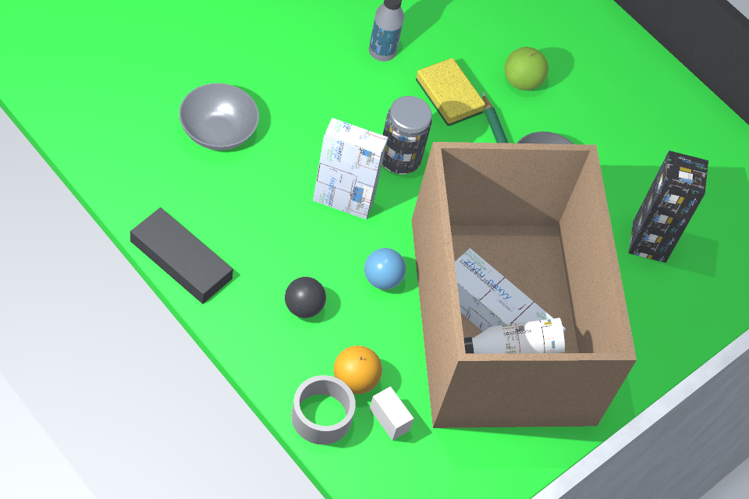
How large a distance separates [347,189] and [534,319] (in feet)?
1.211

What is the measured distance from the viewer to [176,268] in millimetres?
2307

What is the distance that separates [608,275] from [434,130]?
1.636 ft

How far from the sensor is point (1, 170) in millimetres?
3264

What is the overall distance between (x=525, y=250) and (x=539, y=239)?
35 mm

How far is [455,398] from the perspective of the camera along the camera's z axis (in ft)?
7.127

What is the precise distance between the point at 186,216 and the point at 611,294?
27.57 inches

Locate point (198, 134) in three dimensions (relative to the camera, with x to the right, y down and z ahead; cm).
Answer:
(-29.6, -19.4, 248.3)

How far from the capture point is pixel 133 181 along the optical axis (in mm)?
2422

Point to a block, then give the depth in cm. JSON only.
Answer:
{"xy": [391, 413], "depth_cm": 220.9}

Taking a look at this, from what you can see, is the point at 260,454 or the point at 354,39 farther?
the point at 260,454

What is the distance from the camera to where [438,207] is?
87.34 inches

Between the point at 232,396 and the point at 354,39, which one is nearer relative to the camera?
the point at 354,39

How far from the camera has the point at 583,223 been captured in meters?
2.335

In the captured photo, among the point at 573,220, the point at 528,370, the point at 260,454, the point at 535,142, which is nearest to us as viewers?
the point at 528,370

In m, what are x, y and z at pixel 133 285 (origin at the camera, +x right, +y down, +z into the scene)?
(-0.516, 0.078, 3.152)

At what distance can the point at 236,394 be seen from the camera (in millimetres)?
3047

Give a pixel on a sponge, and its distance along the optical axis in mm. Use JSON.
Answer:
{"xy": [450, 91], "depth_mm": 2576}

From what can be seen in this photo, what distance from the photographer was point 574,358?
6.877 feet
